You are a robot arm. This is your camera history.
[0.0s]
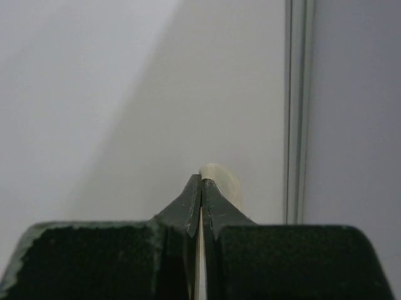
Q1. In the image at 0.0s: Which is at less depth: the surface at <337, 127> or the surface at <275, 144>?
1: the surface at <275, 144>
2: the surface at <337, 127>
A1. 2

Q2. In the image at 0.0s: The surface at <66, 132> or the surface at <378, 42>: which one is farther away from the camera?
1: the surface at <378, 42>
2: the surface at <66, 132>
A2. 2

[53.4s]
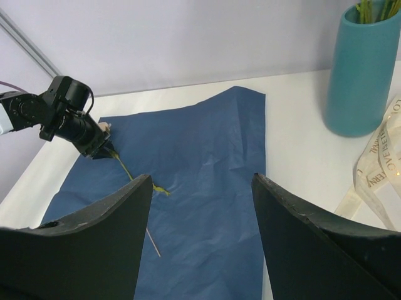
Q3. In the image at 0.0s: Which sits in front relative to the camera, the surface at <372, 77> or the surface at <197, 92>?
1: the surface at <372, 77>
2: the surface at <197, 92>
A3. 1

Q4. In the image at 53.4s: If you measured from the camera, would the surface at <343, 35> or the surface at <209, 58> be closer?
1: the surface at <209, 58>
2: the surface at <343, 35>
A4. 2

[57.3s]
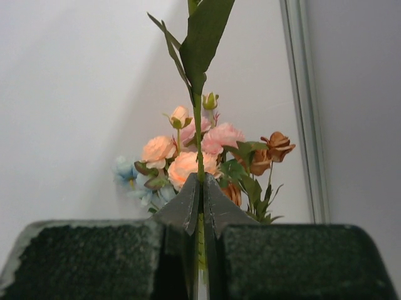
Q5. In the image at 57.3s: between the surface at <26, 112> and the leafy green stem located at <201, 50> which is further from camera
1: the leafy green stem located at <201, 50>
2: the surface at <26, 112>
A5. 2

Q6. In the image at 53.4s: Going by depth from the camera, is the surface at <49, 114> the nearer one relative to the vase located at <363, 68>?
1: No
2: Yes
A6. 1

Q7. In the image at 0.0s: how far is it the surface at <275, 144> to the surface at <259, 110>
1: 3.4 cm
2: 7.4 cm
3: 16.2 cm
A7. 2

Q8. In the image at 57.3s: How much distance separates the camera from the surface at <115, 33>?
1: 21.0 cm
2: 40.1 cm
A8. 2

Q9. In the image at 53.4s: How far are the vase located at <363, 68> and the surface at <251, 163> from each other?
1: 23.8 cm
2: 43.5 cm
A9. 1

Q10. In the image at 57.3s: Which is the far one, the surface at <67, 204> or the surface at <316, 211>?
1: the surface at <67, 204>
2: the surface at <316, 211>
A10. 2

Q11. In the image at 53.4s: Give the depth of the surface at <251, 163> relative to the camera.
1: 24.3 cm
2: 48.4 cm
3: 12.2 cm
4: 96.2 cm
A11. 2

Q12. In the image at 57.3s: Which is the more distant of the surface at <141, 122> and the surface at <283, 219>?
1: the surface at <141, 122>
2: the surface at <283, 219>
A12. 2

